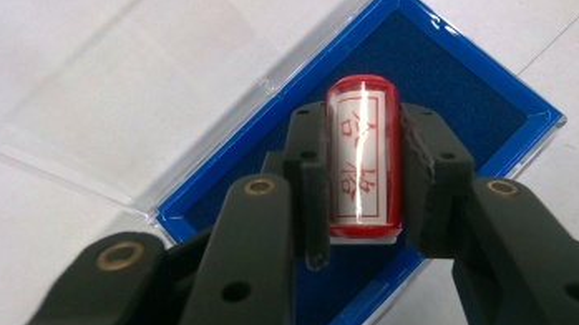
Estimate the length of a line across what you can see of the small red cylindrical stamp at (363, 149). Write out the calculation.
Real size ≈ 4.7 cm
Endpoints: (362, 75), (365, 237)
Size in the image = sqrt((365 - 362)^2 + (237 - 75)^2) = 162 px
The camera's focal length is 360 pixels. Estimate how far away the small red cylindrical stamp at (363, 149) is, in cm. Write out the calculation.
Distance = focal length * real size / size in the image = 360 * 4.7 / 162 = 10.4 cm
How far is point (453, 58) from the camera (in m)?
0.137
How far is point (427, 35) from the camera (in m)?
0.140
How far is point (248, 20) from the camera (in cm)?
16.5
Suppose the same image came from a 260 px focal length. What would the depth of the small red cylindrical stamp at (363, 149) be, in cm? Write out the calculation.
Distance = focal length * real size / size in the image = 260 * 4.7 / 162 = 7.5 cm
